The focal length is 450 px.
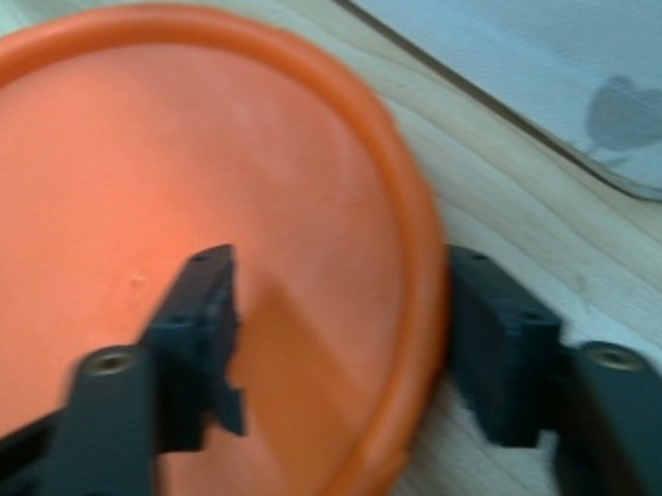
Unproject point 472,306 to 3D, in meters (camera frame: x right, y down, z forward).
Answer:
(0.024, 0.010, 0.079)

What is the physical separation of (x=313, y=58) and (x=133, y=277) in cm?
6.4

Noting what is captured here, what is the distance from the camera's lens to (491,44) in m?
0.119

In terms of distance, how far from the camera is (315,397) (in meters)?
0.086

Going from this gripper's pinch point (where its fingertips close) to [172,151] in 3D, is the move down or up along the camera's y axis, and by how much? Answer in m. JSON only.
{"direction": "up", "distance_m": 0.030}

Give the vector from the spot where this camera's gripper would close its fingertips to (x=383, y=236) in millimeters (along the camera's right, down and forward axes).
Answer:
(10, -9, -17)

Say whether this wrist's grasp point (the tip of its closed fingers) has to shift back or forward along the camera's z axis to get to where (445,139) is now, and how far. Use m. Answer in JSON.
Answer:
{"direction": "forward", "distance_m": 0.021}

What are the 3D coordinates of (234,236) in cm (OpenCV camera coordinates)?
(-2.2, -0.3, 9.9)

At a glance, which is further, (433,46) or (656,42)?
(433,46)

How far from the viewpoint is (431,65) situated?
14.4cm

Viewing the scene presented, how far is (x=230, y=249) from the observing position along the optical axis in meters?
0.092

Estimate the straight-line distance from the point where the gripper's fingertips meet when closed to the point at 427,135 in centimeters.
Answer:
5.3

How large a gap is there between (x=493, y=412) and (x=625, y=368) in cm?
2.0

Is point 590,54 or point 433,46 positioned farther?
point 433,46

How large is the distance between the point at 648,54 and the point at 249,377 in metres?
0.103

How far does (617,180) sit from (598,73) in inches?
1.23

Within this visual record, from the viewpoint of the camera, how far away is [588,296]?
11.5cm

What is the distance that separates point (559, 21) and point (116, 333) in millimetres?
118

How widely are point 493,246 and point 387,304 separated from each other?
4.4 cm

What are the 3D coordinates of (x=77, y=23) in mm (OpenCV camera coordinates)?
(-64, -57, 109)

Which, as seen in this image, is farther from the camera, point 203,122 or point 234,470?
point 203,122

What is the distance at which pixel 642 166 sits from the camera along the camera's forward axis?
0.370ft

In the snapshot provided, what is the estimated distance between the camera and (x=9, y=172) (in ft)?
0.344

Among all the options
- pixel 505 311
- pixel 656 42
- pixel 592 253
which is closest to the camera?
pixel 505 311

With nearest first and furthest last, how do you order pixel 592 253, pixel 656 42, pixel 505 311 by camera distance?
pixel 505 311 < pixel 656 42 < pixel 592 253

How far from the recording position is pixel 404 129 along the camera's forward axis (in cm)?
13.5

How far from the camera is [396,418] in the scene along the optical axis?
3.16 inches
